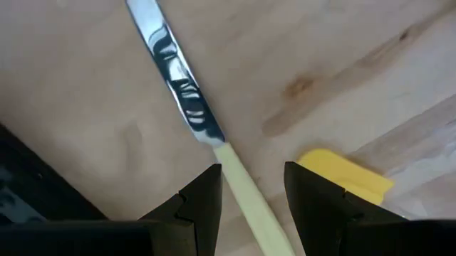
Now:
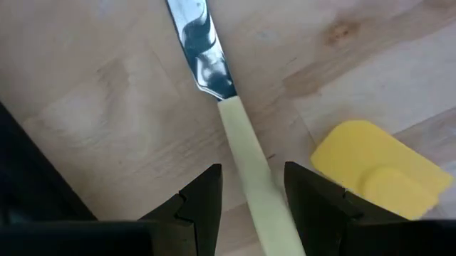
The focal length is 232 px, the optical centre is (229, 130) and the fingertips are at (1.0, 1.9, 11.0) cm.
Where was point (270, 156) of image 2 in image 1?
[257, 178]
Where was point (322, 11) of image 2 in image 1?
[284, 74]
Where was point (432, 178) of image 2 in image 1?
[376, 184]
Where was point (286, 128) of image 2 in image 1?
[267, 159]
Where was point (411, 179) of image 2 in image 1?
[361, 187]
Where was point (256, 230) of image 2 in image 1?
[253, 234]
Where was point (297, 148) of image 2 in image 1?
[277, 172]
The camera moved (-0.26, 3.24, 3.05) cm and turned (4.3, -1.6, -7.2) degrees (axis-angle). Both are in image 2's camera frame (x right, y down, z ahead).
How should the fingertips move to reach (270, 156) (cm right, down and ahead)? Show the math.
Same point in image 1: (257, 178)
Lens distortion: small
With the camera's turn undone = (257, 178) rotated by (-4.3, 1.6, 7.2) degrees = (257, 200)
Disparity in y = 200 - 156 = 44 px
Pixels from centre = 200 - 130 = 70 px
Depth = (focal length * move down - pixels from centre * move ahead) / disparity = (232 * 3.24 - 70 * 3.05) / 44 = (751.68 - 213.5) / 44 = 538.18 / 44 = 12.2 cm
Right of the camera = (x - centre x) * depth / focal length = (270 - 229) * 12.2 / 232 = 2.2 cm
Down from the camera = (y - centre y) * depth / focal length = (156 - 130) * 12.2 / 232 = 1.4 cm
Offset = (right, down, depth) - fingertips = (2.2, 1.4, 12.2) - (1.0, 1.9, 11.0) = (1.2, -0.5, 1.2) cm
Between the fingers? maybe
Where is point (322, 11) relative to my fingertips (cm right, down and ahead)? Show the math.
Same point in image 1: (284, 74)
Lens distortion: small
With the camera's turn undone = (284, 74) rotated by (-4.3, 1.6, 7.2) degrees = (296, 99)
Disparity in y = 99 - 11 = 88 px
Pixels from centre = 99 - 130 = -31 px
Depth = (focal length * move down - pixels from centre * move ahead) / disparity = (232 * 3.24 - (-31) * 3.05) / 88 = (751.68 - (-94.55)) / 88 = 846.23 / 88 = 9.6 cm
Right of the camera = (x - centre x) * depth / focal length = (322 - 229) * 9.6 / 232 = 3.8 cm
Down from the camera = (y - centre y) * depth / focal length = (11 - 130) * 9.6 / 232 = -4.9 cm
Offset = (right, down, depth) - fingertips = (3.8, -4.9, 9.6) - (1.0, 1.9, 11.0) = (2.8, -6.8, -1.4) cm
Between the fingers? no
